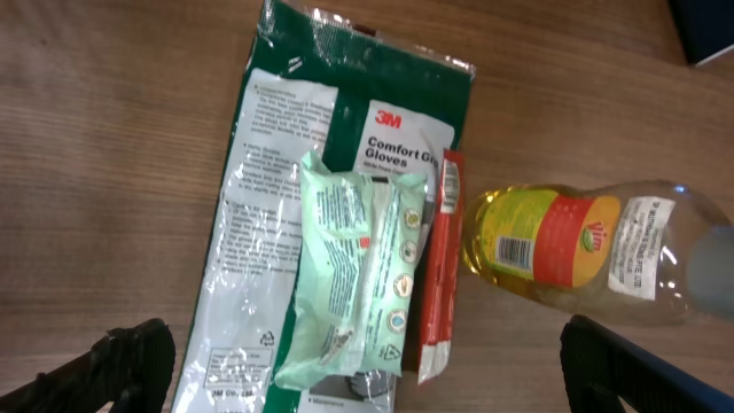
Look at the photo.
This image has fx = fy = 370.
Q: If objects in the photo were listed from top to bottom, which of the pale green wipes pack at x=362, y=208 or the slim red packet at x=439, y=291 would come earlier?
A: The pale green wipes pack.
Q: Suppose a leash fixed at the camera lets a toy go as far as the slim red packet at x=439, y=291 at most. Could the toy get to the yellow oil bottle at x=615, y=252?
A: Yes.
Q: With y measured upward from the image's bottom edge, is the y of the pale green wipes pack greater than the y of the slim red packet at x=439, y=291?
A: Yes.
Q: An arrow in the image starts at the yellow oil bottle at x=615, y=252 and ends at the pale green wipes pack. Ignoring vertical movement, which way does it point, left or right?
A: Left.
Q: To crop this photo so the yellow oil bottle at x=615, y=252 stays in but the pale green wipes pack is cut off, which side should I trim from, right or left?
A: Left.
